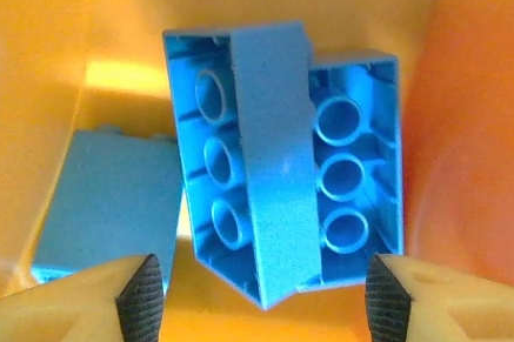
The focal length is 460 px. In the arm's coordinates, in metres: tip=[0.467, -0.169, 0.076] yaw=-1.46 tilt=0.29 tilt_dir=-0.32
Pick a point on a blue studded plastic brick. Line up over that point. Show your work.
Blue studded plastic brick: pixel (117, 199)
Going straight down, the gripper lands at: (259, 256)
Offset right in the image ≈ -0.034 m
Offset up in the image ≈ 0.007 m
Image right, in the arm's axes = (cos(yaw), sin(yaw)) = (cos(-1.46), sin(-1.46)) = (0.111, -0.994)
Image up, in the arm's axes = (-sin(yaw), cos(yaw)) = (0.994, 0.111)
Move = offset right * image right + offset up * image up = -0.034 * (0.111, -0.994) + 0.007 * (0.994, 0.111) = (0.003, 0.035) m
Goal = tip + move = (0.467, -0.169) + (0.003, 0.035) = (0.470, -0.134) m
Length of the move = sqrt(0.003^2 + 0.035^2) = 0.035 m
Lined up before the move (within 0.02 m)? 0.035 >= 0.02, so no
